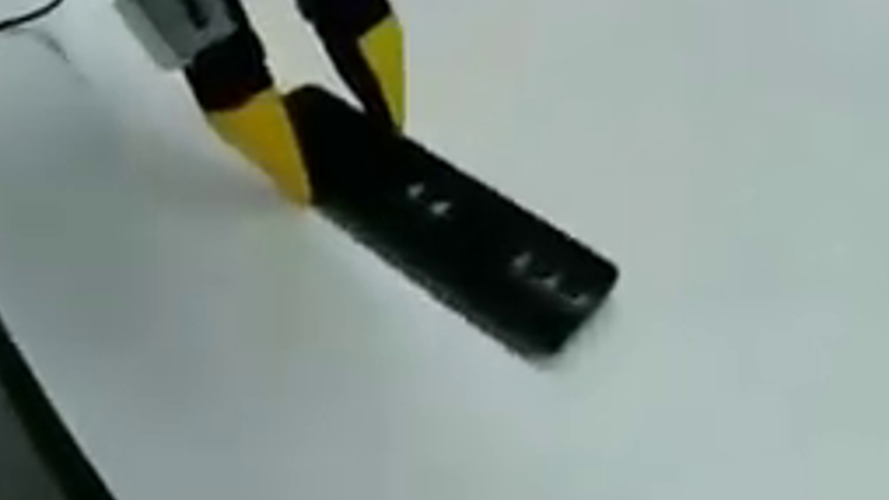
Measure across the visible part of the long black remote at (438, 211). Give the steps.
Actual size ≈ 4.1 cm
Edge pixels: (403, 268), (462, 173)
Size in the image = sqrt((462 - 403)^2 + (268 - 173)^2) = 112 px
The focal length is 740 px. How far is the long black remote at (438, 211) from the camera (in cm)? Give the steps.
Distance from the camera = focal length * actual size / size in the image = 740 * 4.1 / 112 = 27.1 cm
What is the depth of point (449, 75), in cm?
32.6
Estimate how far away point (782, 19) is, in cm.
35.7
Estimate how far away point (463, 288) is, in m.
0.237
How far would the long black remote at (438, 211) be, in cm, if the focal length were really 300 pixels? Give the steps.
Distance from the camera = focal length * actual size / size in the image = 300 * 4.1 / 112 = 11.0 cm
